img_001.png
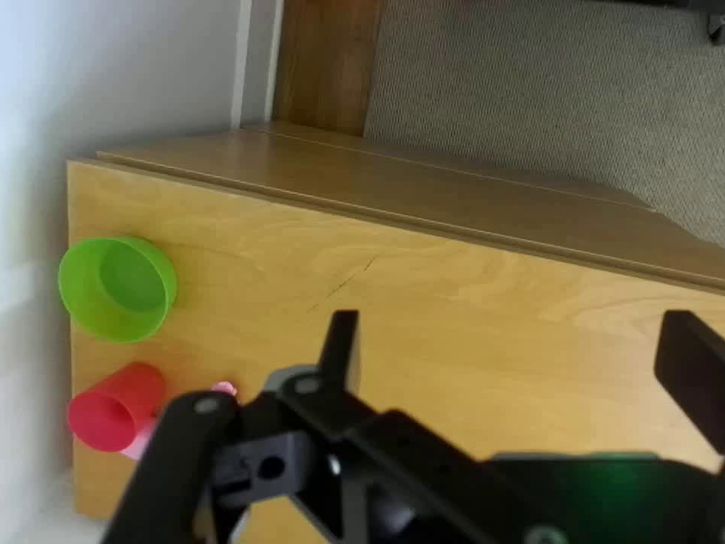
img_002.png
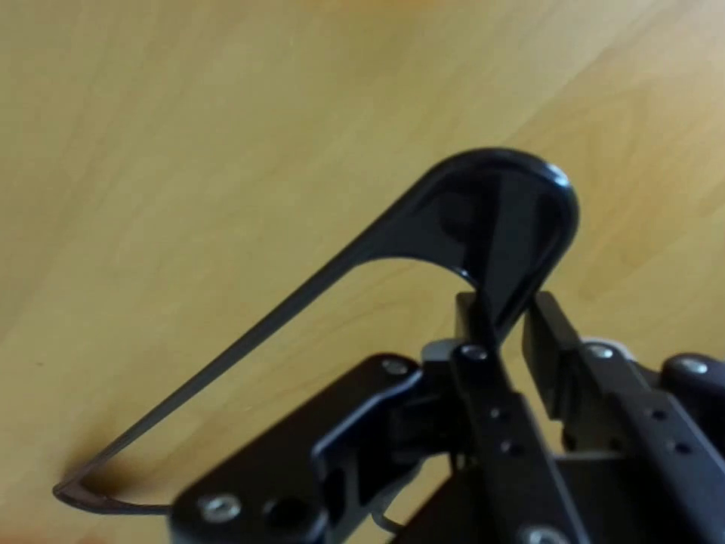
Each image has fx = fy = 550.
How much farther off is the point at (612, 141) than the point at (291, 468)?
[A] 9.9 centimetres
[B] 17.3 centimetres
[B] 17.3 centimetres

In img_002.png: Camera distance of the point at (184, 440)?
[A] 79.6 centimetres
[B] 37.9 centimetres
[B] 37.9 centimetres

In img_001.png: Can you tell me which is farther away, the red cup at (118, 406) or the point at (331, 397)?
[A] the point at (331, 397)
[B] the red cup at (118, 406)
[B] the red cup at (118, 406)

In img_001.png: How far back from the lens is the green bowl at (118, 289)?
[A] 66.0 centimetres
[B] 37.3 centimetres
[A] 66.0 centimetres

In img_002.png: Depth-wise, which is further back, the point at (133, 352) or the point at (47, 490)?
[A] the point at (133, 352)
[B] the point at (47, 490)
[B] the point at (47, 490)

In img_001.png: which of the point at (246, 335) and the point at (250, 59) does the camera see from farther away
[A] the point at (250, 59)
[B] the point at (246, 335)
[A] the point at (250, 59)

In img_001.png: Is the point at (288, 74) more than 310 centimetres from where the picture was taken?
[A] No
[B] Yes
[A] No

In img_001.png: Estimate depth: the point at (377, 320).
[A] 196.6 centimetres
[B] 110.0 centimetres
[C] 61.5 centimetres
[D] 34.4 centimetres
[C] 61.5 centimetres

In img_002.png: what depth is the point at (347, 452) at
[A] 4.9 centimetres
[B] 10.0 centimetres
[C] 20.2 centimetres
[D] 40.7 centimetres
[B] 10.0 centimetres

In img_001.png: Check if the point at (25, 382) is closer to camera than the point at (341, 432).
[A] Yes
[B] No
[B] No

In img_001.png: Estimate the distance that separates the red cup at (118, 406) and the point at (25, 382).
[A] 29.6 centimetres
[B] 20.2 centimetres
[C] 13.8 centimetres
[C] 13.8 centimetres

